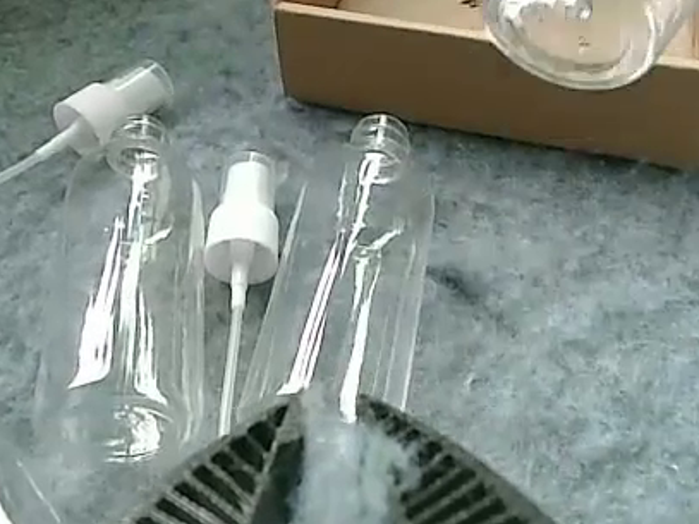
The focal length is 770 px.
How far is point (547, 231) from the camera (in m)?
0.26
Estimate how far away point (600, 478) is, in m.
0.20
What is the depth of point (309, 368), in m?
0.23
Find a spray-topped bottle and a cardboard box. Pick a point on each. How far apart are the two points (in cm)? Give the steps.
Spray-topped bottle: at (122, 366), depth ≈ 22.8 cm
Cardboard box: at (376, 18), depth ≈ 26.1 cm
Offset across the image ≈ 13.7 cm
Depth offset = 26.1 - 22.8 = 3.3 cm
Straight-line distance = sqrt(offset across the image^2 + depth offset^2) = sqrt(13.7^2 + 3.3^2) = 14.1 cm
